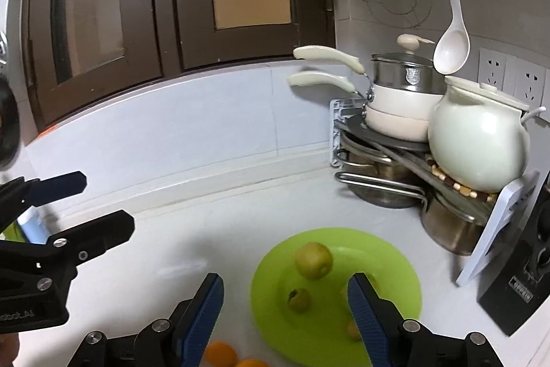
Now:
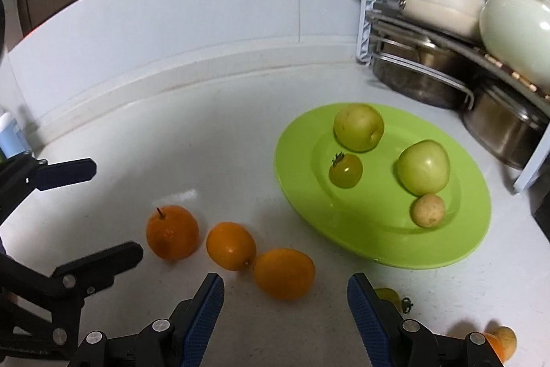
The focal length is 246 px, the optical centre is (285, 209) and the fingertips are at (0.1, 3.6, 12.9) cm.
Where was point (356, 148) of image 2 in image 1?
[311, 277]
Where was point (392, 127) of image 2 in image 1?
[346, 250]
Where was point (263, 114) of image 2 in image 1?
[248, 232]
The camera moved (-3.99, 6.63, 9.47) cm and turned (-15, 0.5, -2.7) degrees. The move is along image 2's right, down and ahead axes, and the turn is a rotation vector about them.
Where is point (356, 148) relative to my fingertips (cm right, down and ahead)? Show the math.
Same point in image 1: (311, 277)
Lens distortion: too large to triangulate
Depth by eye ≈ 22.6 cm
Right of the camera ≈ 6.8 cm
Down from the camera ≈ -5.9 cm
From the fingertips = (right, down, depth) - fingertips = (6.8, -5.9, 22.6) - (0.1, 3.6, 12.9) = (6.7, -9.5, 9.7) cm
Between the fingers? no
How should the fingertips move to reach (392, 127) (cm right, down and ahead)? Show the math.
Same point in image 1: (346, 250)
Lens distortion: too large to triangulate
Depth by eye ≈ 26.2 cm
Right of the camera ≈ 12.7 cm
Down from the camera ≈ -9.7 cm
From the fingertips = (right, down, depth) - fingertips = (12.7, -9.7, 26.2) - (0.1, 3.6, 12.9) = (12.6, -13.3, 13.3) cm
Between the fingers? no
